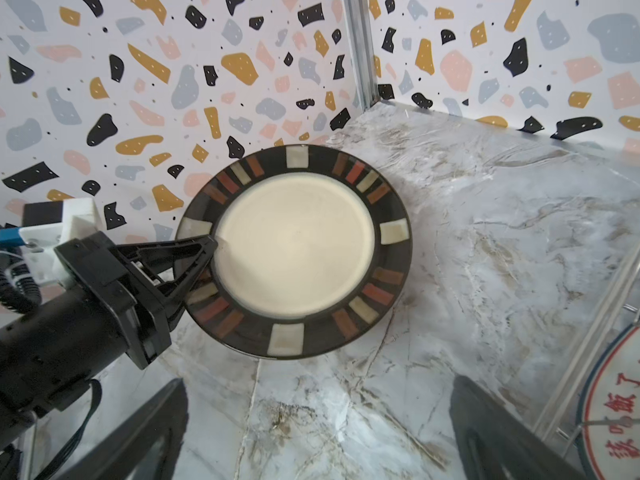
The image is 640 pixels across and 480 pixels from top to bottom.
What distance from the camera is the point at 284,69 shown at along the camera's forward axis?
504 millimetres

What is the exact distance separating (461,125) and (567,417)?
1.288ft

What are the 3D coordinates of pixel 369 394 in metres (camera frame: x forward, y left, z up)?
(0.240, -0.044, -0.129)

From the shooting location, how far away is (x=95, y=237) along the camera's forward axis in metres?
0.189

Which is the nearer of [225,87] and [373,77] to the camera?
[225,87]

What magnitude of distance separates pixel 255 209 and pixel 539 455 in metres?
0.274

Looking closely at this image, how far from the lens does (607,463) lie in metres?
0.153

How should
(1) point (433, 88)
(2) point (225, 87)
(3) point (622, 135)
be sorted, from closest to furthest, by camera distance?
(3) point (622, 135) → (2) point (225, 87) → (1) point (433, 88)

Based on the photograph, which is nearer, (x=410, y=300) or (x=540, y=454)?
(x=540, y=454)

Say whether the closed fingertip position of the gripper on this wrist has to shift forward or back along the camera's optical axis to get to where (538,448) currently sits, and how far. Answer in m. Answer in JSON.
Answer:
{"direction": "back", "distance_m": 0.031}

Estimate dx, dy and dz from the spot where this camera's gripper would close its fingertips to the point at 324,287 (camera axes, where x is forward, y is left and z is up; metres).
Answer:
(0.148, -0.005, 0.010)

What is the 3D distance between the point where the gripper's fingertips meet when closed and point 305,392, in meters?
0.183

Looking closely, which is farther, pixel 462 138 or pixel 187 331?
pixel 462 138

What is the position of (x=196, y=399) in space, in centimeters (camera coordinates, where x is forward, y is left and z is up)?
(28.4, 13.0, -15.7)

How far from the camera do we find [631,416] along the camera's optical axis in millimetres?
167

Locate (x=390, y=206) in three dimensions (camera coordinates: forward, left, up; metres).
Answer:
(0.269, -0.070, 0.031)

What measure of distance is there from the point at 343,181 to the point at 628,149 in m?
0.365

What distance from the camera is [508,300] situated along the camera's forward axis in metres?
0.257

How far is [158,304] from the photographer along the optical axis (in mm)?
196

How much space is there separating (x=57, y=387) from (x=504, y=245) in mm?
389

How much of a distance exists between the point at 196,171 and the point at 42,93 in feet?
0.679

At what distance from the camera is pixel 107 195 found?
1.423 feet

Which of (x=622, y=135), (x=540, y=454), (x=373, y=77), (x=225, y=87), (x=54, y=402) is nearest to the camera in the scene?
(x=540, y=454)

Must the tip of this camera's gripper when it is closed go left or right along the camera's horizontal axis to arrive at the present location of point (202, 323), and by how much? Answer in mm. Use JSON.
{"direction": "left", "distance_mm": 94}

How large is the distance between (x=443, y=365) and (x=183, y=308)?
9.04 inches

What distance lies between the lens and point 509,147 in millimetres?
381

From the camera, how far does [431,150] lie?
1.398 ft
